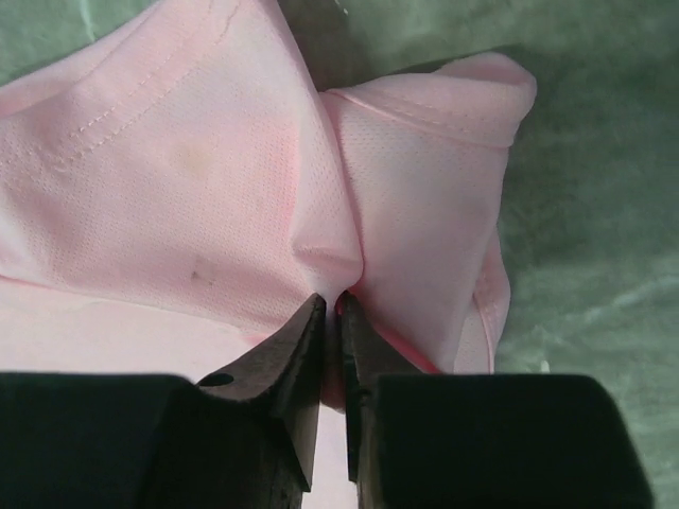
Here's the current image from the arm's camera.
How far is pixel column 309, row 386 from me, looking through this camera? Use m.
It's 0.104 metres away.
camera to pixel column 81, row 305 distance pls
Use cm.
Pixel column 81, row 305 sits about 18.4 centimetres away.
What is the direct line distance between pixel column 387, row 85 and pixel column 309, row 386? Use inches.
Around 3.4 inches.
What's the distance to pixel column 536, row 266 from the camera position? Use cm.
It's roughly 14.8 centimetres from the lens.
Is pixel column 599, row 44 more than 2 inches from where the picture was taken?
Yes.
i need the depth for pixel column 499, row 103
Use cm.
The camera is 11.2 centimetres from pixel column 499, row 103.
